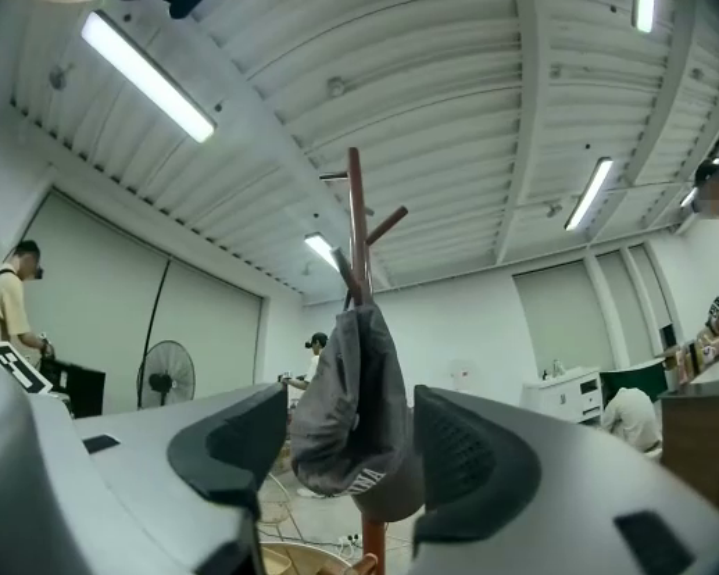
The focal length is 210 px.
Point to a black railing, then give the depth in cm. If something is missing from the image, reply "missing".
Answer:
missing
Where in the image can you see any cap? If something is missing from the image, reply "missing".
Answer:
(356, 406)
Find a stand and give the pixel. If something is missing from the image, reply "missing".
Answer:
(358, 225)
